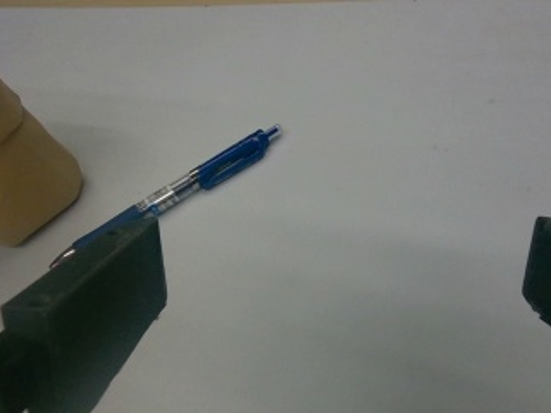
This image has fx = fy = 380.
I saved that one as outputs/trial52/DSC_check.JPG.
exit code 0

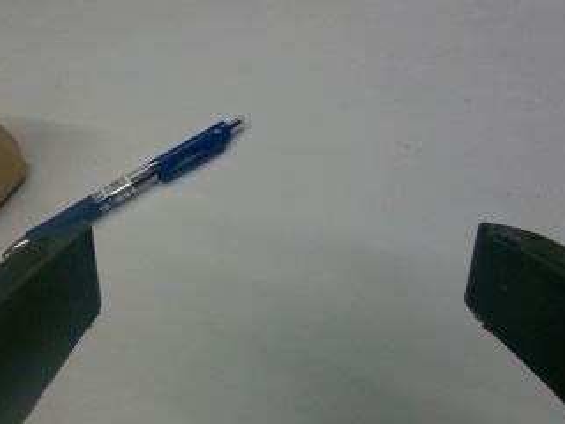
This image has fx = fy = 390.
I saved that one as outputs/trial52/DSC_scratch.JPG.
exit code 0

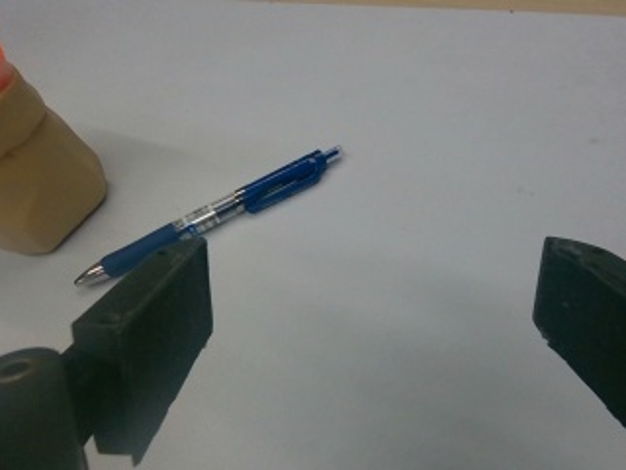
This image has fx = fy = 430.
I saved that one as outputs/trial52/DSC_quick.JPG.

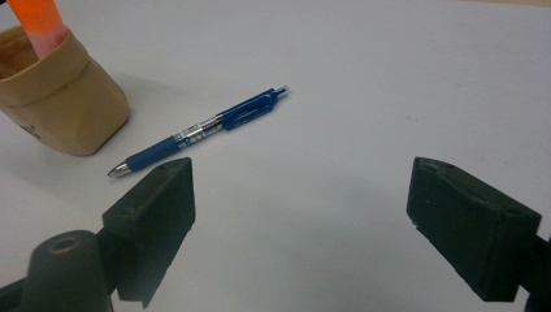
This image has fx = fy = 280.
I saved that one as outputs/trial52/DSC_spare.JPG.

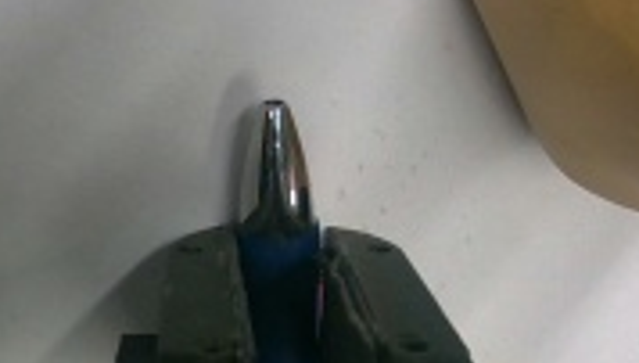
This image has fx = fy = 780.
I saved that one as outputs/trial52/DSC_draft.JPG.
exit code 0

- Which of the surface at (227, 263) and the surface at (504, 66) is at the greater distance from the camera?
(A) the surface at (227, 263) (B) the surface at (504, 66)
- B
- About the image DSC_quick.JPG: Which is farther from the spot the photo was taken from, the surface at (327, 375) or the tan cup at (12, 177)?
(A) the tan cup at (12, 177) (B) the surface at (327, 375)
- A
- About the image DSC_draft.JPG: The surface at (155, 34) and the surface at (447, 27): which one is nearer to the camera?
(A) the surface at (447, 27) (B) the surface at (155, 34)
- B
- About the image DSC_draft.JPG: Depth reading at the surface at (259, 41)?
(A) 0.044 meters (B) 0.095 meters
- B
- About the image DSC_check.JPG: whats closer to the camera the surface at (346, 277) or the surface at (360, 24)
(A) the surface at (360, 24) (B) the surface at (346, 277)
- B
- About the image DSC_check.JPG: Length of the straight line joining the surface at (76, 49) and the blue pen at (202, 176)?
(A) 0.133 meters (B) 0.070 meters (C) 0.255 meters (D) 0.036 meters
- C
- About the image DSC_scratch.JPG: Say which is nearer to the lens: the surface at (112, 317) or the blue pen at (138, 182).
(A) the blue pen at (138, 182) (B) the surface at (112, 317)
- B
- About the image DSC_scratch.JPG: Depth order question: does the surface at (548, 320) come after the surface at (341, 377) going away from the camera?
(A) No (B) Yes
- A
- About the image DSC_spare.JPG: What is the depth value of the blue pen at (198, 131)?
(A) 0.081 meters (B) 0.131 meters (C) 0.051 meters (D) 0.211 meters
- D
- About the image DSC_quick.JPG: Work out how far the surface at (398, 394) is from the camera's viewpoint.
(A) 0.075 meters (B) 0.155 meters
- B
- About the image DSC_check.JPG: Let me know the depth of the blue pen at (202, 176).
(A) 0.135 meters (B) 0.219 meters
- B
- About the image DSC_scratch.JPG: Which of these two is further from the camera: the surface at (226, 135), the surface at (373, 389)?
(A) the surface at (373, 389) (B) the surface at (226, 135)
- B
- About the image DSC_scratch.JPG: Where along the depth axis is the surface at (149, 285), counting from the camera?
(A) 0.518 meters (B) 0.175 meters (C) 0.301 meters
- B
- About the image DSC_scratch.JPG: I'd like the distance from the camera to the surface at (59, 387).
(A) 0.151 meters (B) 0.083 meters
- A
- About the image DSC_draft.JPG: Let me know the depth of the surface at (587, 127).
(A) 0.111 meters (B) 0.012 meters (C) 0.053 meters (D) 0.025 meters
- A
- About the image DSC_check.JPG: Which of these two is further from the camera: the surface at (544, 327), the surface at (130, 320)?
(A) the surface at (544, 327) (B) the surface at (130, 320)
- A
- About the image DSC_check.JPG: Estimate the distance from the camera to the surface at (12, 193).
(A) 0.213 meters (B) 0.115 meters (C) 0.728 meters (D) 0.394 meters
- A
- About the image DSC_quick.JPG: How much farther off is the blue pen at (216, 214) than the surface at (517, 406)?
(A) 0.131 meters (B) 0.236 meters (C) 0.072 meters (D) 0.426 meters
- C
